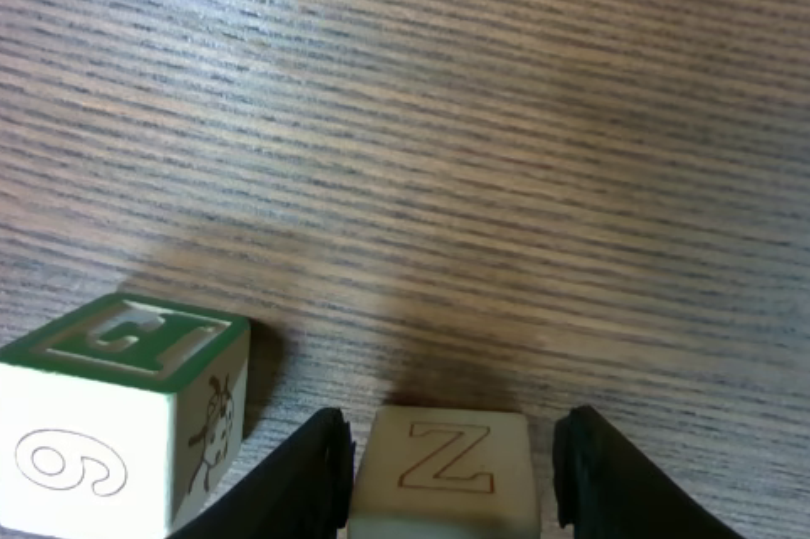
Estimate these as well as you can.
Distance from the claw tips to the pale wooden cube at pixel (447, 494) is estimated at 1.2 cm.
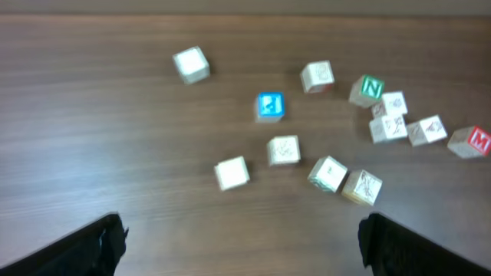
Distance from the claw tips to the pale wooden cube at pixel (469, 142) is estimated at 37.1 cm.
